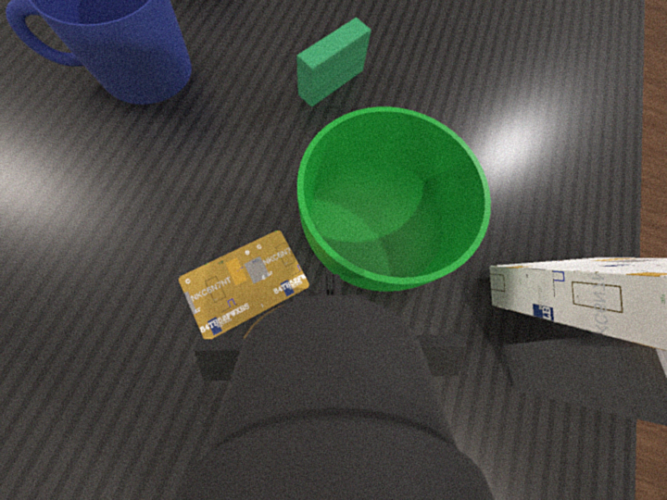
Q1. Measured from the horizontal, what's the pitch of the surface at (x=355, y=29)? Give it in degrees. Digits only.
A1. 0

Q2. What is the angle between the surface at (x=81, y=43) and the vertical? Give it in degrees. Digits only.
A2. 1

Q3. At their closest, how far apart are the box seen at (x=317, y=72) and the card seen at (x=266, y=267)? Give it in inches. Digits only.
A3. 5.1

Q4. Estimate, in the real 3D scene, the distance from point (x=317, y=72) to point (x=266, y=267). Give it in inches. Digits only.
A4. 6.7

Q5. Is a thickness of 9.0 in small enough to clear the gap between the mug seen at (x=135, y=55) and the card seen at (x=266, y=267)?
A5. No.

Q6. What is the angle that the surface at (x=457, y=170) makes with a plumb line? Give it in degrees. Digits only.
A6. 2

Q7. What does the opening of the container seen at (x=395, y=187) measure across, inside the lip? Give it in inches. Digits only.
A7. 4.9

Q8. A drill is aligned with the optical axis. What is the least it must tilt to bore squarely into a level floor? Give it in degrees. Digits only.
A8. 18

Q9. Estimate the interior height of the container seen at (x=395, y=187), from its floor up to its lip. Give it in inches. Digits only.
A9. 2.1

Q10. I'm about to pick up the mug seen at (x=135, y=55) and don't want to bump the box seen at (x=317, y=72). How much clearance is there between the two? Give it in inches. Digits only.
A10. 4.0

